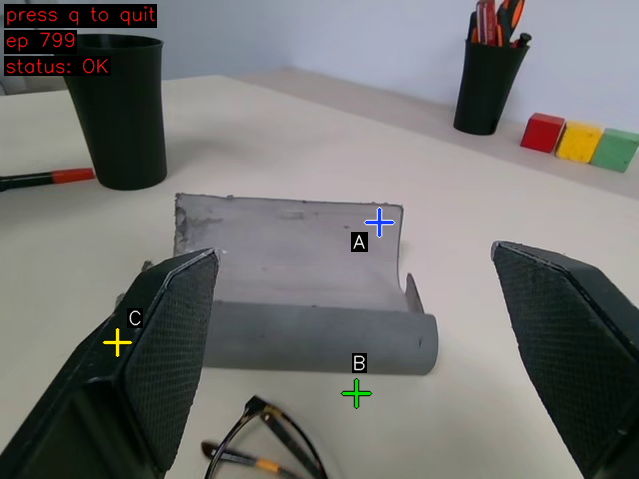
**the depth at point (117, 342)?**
0.060 meters.

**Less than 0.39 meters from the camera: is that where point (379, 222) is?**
Yes.

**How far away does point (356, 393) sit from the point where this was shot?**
0.194 meters.

